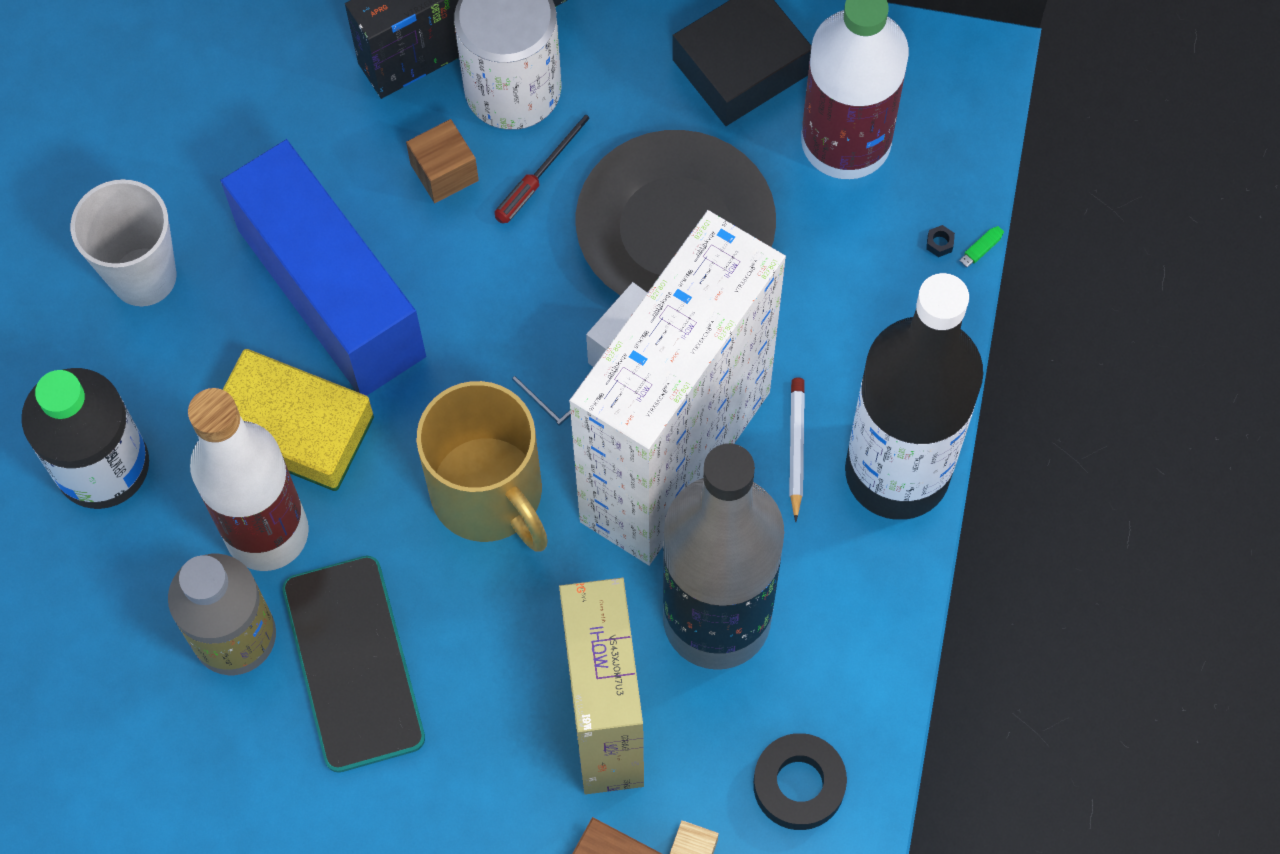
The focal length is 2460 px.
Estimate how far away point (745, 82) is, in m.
1.84
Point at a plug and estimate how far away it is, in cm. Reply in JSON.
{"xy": [982, 246], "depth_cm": 182.3}
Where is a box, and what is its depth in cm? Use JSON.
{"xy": [603, 685], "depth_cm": 153.1}
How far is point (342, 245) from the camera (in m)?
1.74
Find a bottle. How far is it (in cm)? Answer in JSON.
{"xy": [721, 563], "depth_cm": 152.3}
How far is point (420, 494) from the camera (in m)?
1.76
